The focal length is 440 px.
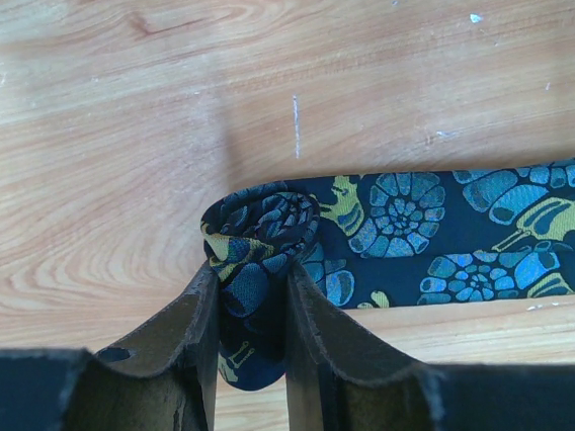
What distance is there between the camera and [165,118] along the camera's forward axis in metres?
0.163

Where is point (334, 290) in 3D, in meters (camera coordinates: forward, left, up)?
(0.177, -0.018, -0.030)

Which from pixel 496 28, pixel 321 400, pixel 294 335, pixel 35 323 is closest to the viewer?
pixel 321 400

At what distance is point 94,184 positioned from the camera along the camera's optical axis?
0.556 ft

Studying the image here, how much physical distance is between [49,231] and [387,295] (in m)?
0.141

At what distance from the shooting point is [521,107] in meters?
0.165

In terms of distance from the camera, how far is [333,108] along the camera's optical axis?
0.163 m

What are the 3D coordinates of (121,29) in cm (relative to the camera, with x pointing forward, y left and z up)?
(15.2, 5.9, 6.6)

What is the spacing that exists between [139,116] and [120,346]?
10.7 cm

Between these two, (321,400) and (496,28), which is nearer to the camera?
(321,400)

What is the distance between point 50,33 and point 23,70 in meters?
0.017

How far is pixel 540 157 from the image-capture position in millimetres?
171

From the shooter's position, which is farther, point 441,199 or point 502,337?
point 502,337

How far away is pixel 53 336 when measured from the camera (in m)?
0.191

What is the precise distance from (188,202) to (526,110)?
13.1 cm

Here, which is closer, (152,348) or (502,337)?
(152,348)

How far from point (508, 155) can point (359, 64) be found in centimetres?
6.7

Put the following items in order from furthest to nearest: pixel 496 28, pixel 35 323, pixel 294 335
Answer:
pixel 35 323, pixel 496 28, pixel 294 335

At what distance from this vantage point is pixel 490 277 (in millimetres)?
178

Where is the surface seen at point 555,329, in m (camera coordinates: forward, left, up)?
(0.195, -0.115, -0.049)

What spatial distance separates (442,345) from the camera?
0.645ft

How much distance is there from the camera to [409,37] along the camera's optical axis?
156mm
